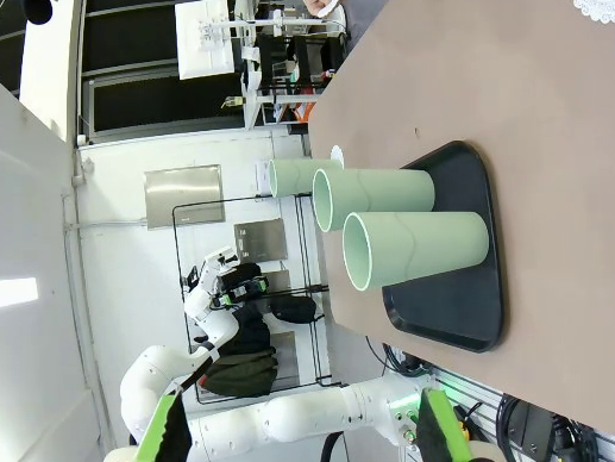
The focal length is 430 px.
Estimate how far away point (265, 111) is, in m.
3.552
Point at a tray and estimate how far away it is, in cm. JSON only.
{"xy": [453, 307], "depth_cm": 57.4}
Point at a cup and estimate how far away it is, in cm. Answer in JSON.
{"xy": [390, 248], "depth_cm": 43.5}
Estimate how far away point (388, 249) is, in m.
0.434
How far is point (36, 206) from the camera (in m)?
2.846
